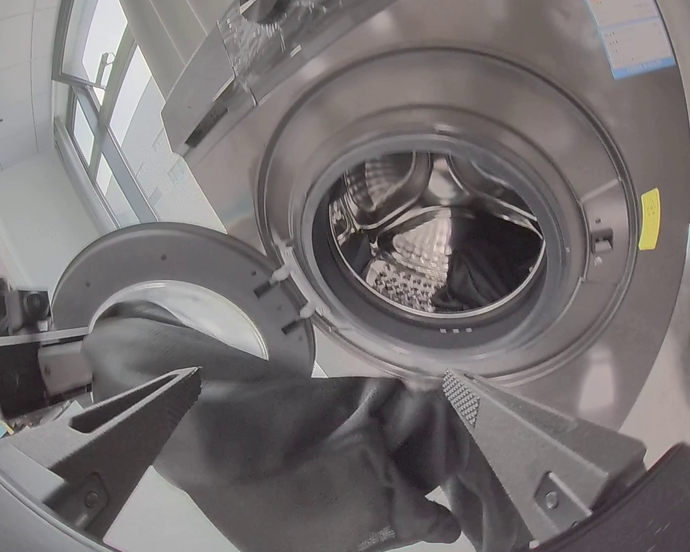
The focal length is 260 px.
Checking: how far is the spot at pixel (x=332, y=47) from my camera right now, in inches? 6.7 inches.
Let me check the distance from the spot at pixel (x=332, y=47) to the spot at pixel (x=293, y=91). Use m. 0.060 meters.
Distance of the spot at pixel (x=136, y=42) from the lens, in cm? 69.6 centimeters.
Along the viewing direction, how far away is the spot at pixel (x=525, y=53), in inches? 4.9 inches.
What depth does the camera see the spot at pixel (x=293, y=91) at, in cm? 21.2 centimeters.
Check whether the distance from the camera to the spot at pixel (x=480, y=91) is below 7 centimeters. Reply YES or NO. NO.
